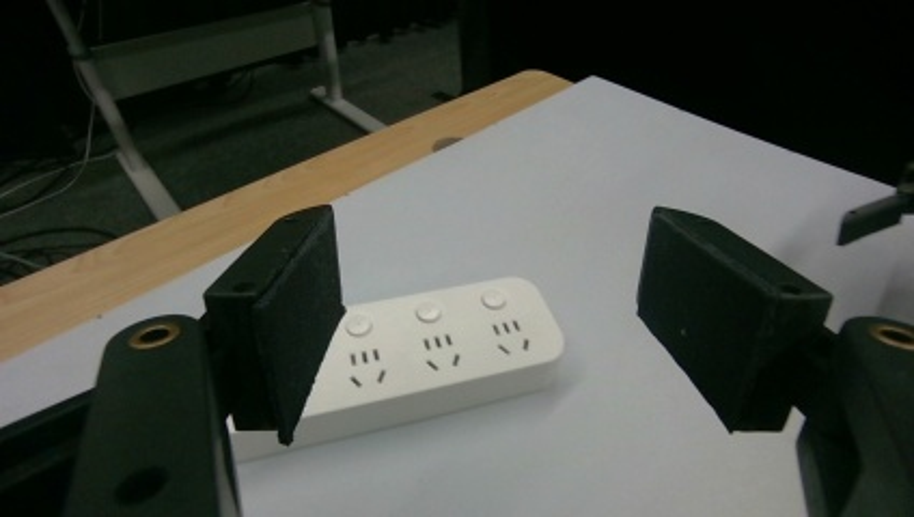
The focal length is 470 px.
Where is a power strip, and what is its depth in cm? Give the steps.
Location: (436, 350)
Edge pixels: (375, 302), (404, 422)
Size in pixels = sqrt((404 - 375)**2 + (422 - 302)**2) = 123 px
True size ~ 7.3 cm
Depth = focal length * true size / size in pixels = 470 * 7.3 / 123 = 27.9 cm
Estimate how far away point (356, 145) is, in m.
0.512
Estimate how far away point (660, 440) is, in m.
0.268
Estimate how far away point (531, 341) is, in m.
0.276
